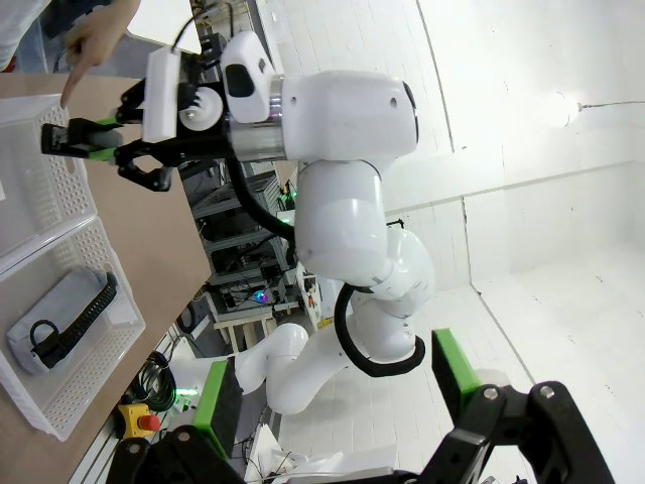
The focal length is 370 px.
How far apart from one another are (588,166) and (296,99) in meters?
4.361

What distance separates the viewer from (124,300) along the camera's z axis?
567 mm

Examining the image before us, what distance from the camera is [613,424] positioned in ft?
5.643

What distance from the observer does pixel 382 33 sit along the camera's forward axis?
314.2 centimetres

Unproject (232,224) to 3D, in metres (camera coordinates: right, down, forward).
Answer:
(-0.723, -0.182, 2.842)

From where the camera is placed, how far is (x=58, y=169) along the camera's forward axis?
479 millimetres

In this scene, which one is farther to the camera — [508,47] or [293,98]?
[508,47]

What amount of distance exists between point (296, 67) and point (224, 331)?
2.616m

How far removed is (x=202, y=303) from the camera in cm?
274.1

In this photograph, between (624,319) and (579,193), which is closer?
(624,319)

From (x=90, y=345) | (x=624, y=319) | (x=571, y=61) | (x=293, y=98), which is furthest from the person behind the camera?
(x=571, y=61)

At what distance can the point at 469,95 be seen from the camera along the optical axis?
3274 mm

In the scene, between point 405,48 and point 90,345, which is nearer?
point 90,345

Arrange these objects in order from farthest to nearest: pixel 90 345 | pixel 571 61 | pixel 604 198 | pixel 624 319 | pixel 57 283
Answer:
pixel 604 198 → pixel 571 61 → pixel 624 319 → pixel 90 345 → pixel 57 283

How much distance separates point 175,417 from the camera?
863 millimetres

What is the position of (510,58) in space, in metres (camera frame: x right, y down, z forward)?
(1.906, -1.919, 3.046)

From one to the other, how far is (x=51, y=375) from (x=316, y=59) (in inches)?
140.99

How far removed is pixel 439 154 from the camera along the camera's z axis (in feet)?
11.682

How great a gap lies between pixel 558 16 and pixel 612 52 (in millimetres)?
803

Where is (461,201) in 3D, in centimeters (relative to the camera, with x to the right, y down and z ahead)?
(147.3, -49.4, 371.6)

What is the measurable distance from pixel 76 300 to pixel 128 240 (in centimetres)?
24.1

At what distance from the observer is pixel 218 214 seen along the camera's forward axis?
282.5 cm

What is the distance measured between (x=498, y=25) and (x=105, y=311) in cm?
396.9
